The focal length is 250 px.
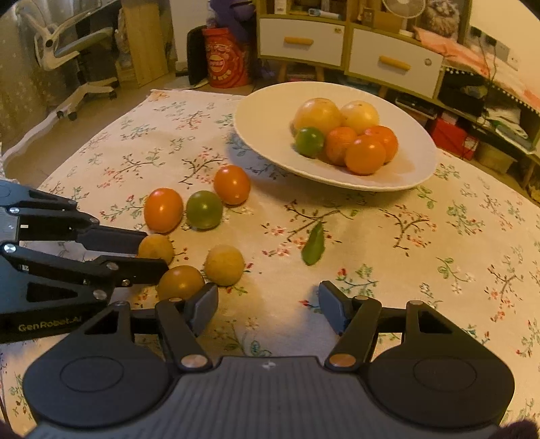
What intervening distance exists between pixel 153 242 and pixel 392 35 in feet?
3.303

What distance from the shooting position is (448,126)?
2.514 feet

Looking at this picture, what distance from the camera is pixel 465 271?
15.9 cm

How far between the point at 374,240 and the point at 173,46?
1868mm

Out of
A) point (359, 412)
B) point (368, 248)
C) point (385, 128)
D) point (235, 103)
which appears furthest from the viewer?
point (235, 103)

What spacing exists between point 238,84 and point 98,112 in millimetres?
889

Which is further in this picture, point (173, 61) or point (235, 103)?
point (173, 61)

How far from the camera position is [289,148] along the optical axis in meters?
0.229

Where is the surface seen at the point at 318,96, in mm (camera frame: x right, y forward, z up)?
(65, 283, 170)

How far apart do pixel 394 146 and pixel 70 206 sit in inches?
10.73

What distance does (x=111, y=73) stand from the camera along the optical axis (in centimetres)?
131.9

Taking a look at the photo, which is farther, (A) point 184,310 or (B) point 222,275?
(B) point 222,275

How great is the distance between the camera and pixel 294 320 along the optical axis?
0.150 m

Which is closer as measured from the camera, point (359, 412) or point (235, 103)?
point (359, 412)

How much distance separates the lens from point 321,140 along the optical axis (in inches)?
8.46

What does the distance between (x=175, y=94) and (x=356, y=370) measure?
446 mm

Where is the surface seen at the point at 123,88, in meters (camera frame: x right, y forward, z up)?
(-1.029, 1.362, 1.004)

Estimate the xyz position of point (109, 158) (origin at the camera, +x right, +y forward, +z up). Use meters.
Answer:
(-0.193, 0.254, 0.087)

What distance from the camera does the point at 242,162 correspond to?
24.4cm

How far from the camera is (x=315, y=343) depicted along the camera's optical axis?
0.457 feet

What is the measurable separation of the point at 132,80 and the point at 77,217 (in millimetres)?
1748

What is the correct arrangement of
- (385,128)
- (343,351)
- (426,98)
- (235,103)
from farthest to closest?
(426,98) → (235,103) → (385,128) → (343,351)

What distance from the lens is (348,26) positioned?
2.206 ft
